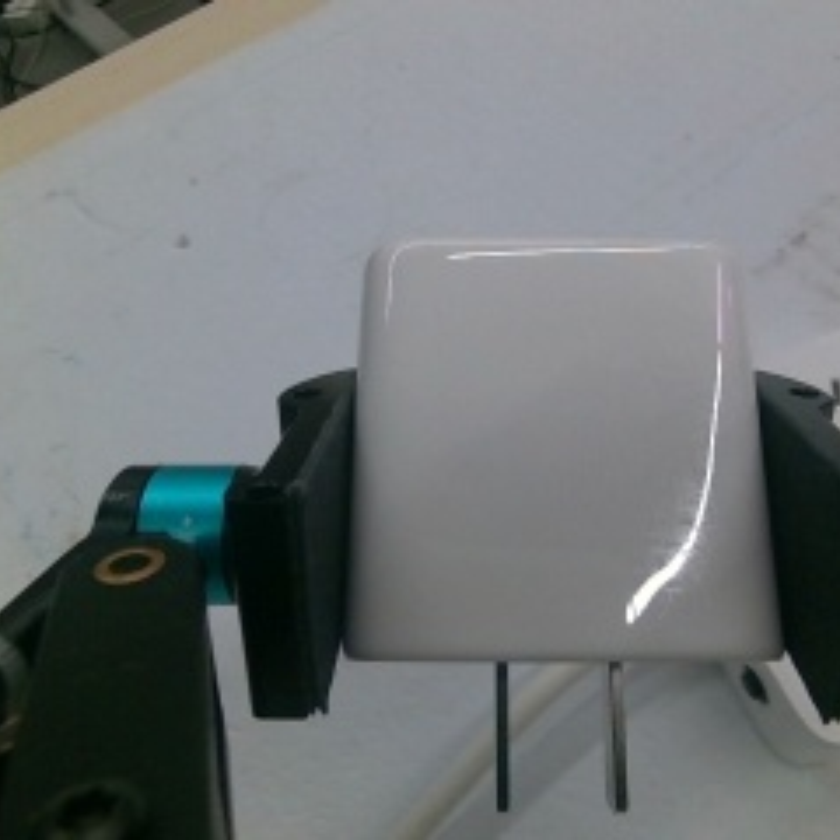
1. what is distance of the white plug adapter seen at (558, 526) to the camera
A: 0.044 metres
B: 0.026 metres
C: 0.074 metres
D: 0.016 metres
C
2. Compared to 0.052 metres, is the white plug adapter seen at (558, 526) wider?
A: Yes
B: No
B
